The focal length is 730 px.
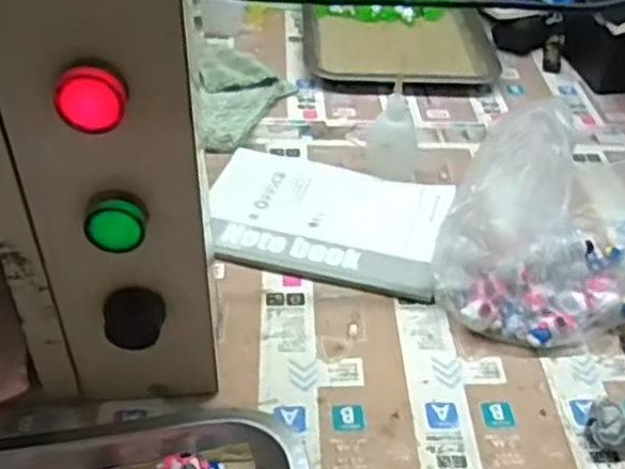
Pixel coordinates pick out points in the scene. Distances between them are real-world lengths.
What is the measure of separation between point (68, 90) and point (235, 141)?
13.90 inches

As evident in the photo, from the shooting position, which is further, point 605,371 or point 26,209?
point 605,371

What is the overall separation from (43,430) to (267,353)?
141 millimetres

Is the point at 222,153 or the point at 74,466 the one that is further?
the point at 222,153

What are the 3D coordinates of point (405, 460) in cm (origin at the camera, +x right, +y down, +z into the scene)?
(5.6, 13.4, 42.2)

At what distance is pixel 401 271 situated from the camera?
0.54 metres

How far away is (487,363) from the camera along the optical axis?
1.586 ft

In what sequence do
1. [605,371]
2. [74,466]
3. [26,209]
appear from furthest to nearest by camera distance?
[605,371], [74,466], [26,209]

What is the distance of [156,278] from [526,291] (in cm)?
25.6

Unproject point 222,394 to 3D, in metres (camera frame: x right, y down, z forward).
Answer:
(-0.054, 0.100, 0.457)

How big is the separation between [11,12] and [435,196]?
0.39m

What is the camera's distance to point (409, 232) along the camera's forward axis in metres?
0.58

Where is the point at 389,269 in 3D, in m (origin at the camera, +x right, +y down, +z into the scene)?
(0.059, 0.027, 0.542)

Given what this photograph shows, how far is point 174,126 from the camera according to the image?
13.41 inches

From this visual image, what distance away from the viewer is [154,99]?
13.11 inches

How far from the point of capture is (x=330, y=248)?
0.56m

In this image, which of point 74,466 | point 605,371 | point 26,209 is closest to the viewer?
point 26,209

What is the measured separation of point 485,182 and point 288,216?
16.0 centimetres

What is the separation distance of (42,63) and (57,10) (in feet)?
0.08

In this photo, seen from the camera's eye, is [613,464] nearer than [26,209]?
No

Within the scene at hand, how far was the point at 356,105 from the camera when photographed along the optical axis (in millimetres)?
731

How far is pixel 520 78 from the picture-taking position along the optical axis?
78.2 cm

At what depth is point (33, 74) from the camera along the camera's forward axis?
321mm
